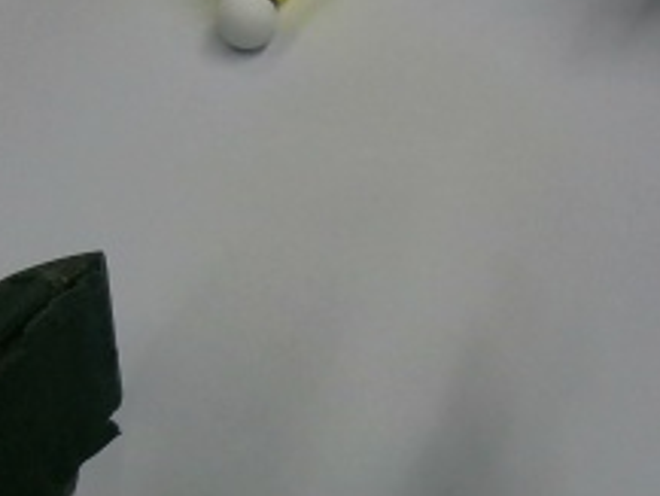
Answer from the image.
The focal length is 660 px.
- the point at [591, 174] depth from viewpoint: 11 inches.
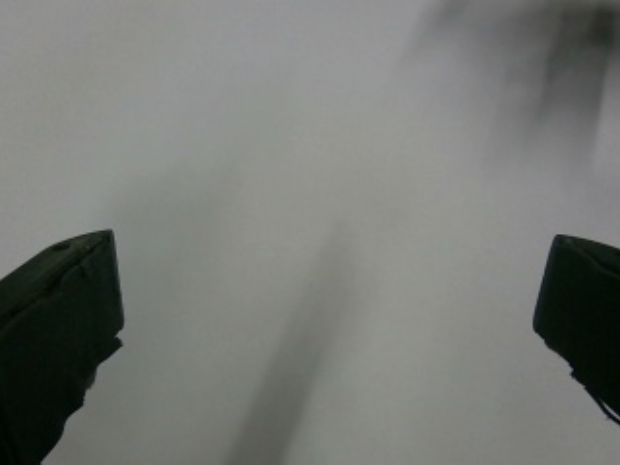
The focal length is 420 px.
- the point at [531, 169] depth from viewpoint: 10 inches.
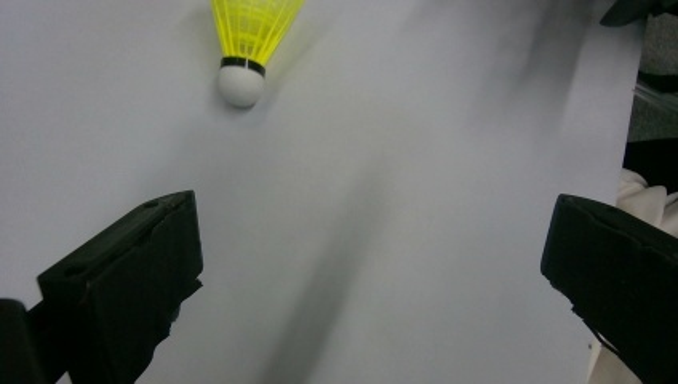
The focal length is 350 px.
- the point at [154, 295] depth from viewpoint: 3 inches.
